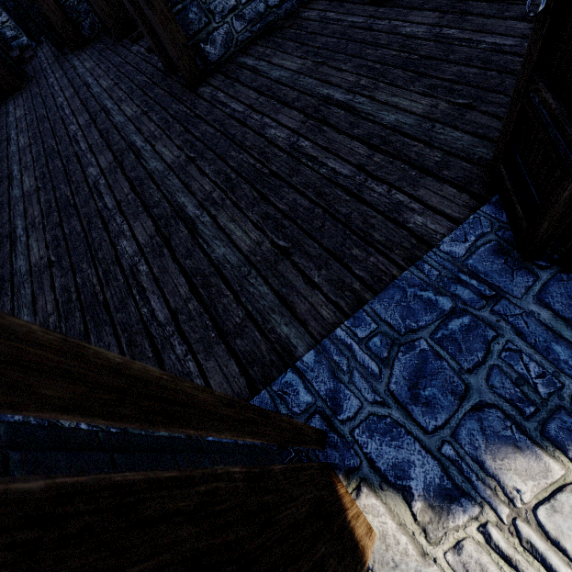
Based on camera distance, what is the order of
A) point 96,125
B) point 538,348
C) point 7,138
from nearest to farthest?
point 538,348 < point 96,125 < point 7,138

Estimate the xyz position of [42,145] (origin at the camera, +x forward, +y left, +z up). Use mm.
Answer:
(5427, 4467, 2577)

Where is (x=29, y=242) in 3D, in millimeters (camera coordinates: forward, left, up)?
(3761, 3260, 548)

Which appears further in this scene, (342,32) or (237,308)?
(342,32)

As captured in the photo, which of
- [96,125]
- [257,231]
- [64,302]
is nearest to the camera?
[257,231]

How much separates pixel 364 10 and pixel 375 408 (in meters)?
5.01

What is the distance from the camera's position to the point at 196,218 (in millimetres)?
2928

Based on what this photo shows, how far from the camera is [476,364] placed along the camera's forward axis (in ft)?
5.08

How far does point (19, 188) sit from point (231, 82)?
12.4ft

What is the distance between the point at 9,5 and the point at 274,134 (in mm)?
14985

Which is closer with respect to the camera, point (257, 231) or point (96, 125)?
point (257, 231)

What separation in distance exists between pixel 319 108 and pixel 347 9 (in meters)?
2.27

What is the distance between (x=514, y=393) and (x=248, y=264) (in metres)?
1.87

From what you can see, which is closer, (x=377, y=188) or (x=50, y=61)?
(x=377, y=188)

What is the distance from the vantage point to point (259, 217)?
2643mm

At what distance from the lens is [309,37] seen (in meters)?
4.09

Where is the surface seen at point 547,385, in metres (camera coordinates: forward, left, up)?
(1.41, -1.26, -0.48)

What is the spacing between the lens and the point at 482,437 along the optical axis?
139 cm

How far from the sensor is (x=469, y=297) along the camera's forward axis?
5.65ft

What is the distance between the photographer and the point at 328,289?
2.06 m

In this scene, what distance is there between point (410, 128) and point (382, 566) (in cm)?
299

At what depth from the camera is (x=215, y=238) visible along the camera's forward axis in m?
2.69

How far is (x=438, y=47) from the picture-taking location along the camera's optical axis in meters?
3.03
